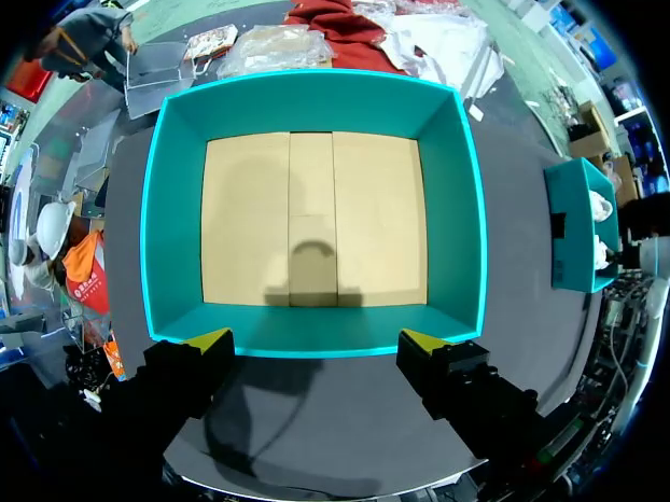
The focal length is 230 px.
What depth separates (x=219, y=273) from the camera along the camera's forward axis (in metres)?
0.317

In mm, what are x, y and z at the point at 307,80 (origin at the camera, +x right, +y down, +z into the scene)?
(-28, -192, 203)

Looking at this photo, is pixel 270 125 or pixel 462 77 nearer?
pixel 270 125

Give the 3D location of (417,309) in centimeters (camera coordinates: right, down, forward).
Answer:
(11.9, 8.4, 30.6)

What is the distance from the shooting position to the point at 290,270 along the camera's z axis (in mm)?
325

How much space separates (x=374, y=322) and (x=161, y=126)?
0.359 meters

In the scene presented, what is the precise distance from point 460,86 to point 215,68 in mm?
520

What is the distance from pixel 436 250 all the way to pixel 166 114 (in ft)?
1.359

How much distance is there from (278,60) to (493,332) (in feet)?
2.226

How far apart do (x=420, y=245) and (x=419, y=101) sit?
0.694 feet

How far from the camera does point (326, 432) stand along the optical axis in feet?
1.102

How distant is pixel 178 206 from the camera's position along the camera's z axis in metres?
0.250

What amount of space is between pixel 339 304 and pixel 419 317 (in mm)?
117

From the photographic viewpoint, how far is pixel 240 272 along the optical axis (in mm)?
319

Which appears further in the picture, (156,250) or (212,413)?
(212,413)

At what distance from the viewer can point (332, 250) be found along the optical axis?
0.329 meters

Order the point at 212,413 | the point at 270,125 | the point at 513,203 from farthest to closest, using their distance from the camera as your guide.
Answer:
1. the point at 513,203
2. the point at 212,413
3. the point at 270,125

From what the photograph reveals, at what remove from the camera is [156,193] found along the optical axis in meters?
0.199

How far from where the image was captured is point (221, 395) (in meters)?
0.323

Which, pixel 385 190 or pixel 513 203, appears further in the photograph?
pixel 513 203

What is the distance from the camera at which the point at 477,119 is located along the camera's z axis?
356mm

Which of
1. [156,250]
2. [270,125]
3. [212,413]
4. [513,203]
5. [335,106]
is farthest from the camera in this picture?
[513,203]

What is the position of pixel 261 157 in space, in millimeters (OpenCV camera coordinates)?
(-112, -144, 318)
